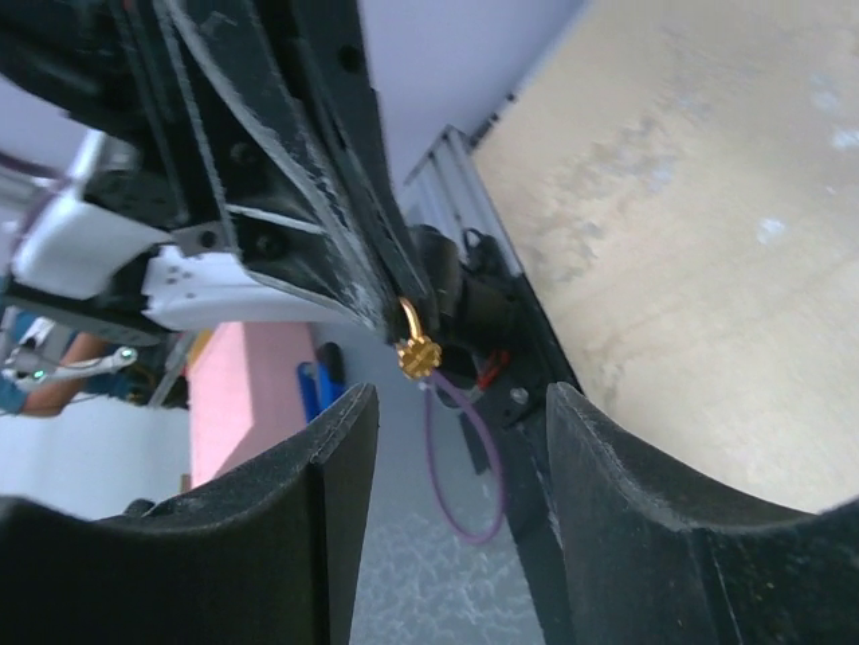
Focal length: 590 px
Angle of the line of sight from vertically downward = 56°
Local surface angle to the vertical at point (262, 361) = 0°
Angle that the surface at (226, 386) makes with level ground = 2°
